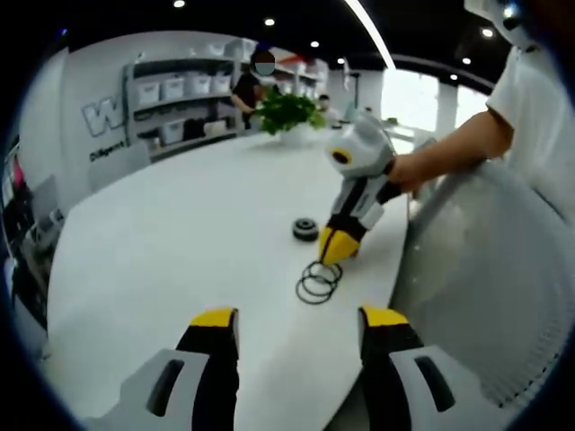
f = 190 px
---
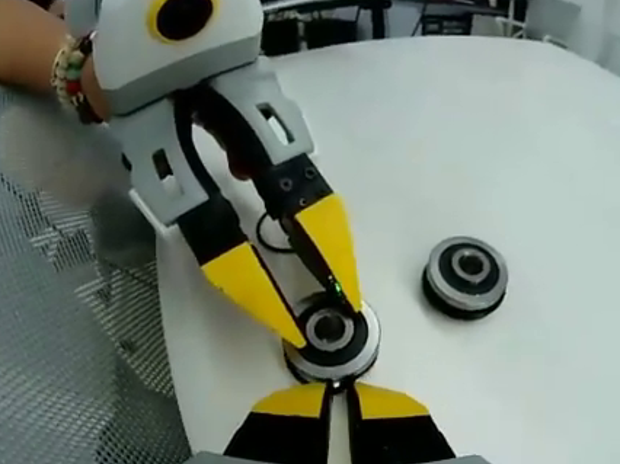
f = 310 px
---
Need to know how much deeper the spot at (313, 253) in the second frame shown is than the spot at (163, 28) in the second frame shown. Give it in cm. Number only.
5
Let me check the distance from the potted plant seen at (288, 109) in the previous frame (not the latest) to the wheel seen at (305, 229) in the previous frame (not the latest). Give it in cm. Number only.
72
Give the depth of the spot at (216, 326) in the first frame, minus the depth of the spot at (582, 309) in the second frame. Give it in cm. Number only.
-4
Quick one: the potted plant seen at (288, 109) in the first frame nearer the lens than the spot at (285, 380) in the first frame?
no
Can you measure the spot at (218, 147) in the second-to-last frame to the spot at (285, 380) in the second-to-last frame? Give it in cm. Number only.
115
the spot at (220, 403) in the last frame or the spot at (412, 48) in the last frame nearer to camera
spot at (220, 403) in the last frame
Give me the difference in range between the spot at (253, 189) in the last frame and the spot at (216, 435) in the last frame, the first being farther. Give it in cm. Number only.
12
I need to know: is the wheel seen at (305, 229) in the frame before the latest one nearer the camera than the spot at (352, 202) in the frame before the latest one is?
no
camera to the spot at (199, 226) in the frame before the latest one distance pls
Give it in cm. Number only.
33
